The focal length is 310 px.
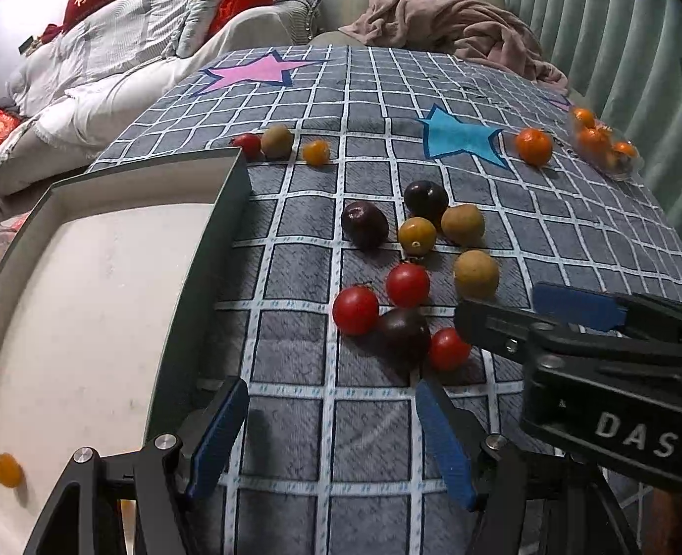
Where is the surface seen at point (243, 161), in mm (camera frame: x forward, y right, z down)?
(183, -62, -77)

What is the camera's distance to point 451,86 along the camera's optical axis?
355 millimetres

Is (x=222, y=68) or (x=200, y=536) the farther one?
(x=222, y=68)

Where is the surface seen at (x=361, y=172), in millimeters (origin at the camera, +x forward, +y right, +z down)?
(218, 15, -78)

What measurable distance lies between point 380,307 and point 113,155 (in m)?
0.327

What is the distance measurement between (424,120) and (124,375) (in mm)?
309

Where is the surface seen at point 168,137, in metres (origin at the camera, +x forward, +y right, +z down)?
(0.267, -0.184, -0.156)

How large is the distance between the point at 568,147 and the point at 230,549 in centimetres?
49.5

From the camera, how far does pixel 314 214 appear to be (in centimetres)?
19.0

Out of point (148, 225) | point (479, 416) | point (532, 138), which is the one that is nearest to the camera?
point (479, 416)

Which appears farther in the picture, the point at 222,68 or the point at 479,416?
the point at 222,68

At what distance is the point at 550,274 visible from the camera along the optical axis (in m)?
0.170

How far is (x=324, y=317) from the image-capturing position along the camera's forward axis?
5.89 inches

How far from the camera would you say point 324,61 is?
1.343ft

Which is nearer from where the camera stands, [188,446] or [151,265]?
[188,446]

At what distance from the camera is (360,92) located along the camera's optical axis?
1.045ft

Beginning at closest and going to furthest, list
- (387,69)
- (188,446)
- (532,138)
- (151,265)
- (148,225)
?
1. (188,446)
2. (151,265)
3. (148,225)
4. (532,138)
5. (387,69)

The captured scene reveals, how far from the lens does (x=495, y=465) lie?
0.203ft

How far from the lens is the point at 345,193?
0.204 meters

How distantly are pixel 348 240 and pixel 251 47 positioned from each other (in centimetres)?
88.7

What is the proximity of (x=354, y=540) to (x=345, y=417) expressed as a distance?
56mm

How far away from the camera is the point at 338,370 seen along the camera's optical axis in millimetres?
134

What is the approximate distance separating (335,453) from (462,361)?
0.227ft
